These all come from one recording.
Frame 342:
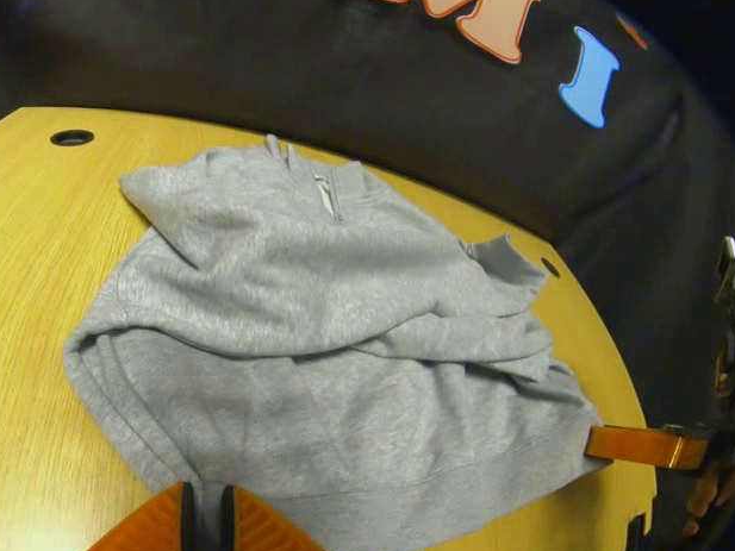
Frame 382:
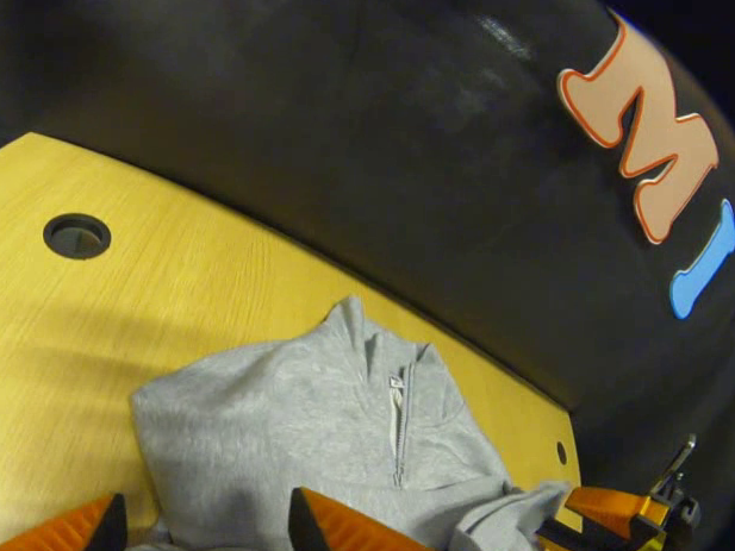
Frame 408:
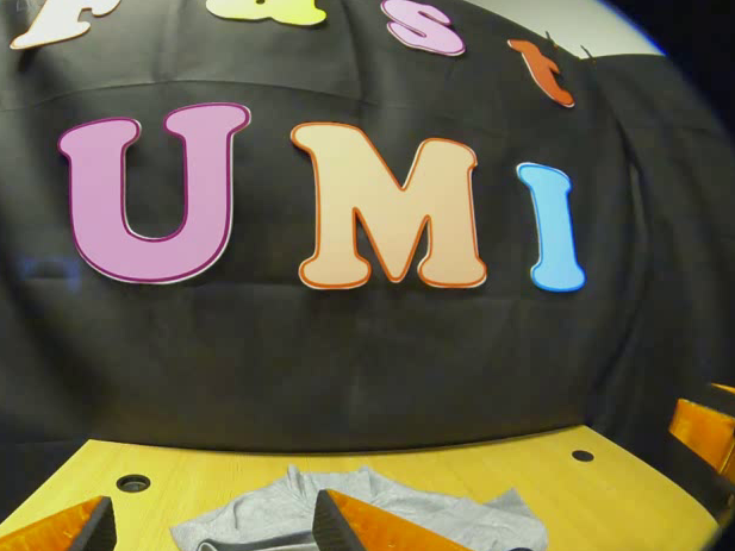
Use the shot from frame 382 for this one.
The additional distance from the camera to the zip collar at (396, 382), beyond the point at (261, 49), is 9.5 cm.
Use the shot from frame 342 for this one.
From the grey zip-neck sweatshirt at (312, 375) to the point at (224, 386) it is 5.7 cm.
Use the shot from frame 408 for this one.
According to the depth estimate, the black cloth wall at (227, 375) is 52.4 cm from the camera.
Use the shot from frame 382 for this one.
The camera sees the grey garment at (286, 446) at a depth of 21.9 cm.
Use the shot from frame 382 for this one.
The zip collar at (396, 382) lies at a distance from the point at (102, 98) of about 39.8 cm.
